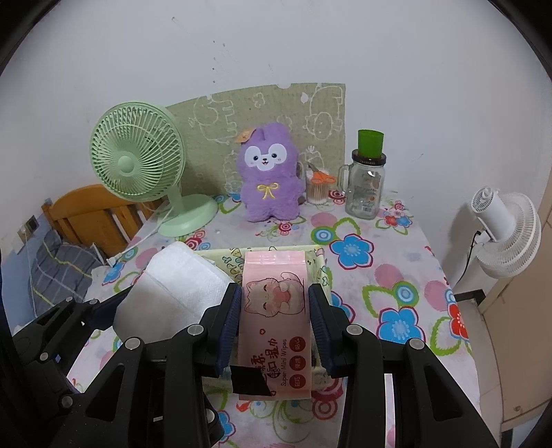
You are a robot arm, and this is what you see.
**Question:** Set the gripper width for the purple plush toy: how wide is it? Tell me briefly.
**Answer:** My estimate is 0.116 m.

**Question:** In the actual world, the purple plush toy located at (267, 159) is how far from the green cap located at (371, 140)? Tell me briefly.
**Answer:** 0.212 m or so.

